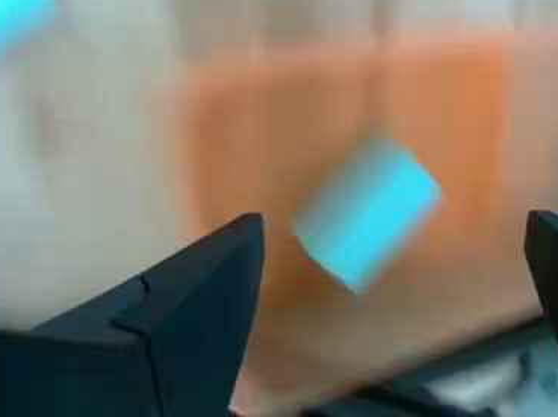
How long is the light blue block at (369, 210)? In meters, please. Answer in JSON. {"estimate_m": 0.062}
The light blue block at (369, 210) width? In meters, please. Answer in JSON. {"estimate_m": 0.044}
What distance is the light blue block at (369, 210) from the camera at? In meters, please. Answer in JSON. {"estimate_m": 0.214}
